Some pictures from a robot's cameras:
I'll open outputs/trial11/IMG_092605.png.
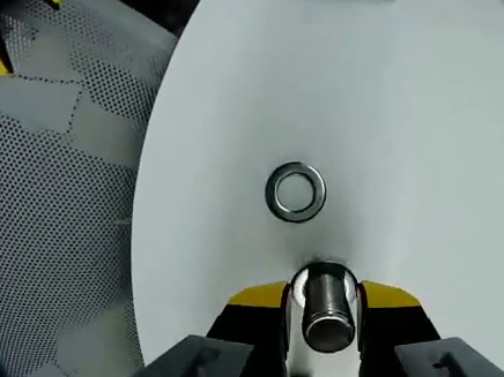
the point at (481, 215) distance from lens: 4.3 in
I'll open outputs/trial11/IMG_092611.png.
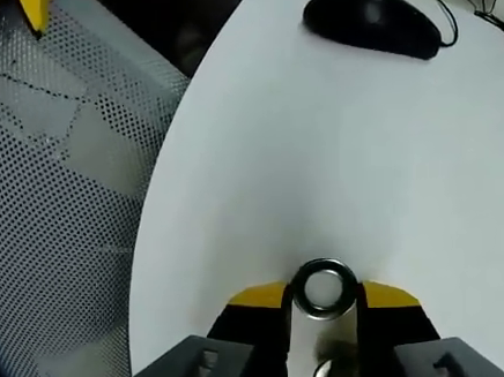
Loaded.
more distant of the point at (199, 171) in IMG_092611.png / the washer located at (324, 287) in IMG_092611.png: the point at (199, 171) in IMG_092611.png
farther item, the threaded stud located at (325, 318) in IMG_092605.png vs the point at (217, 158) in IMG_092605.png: the point at (217, 158) in IMG_092605.png
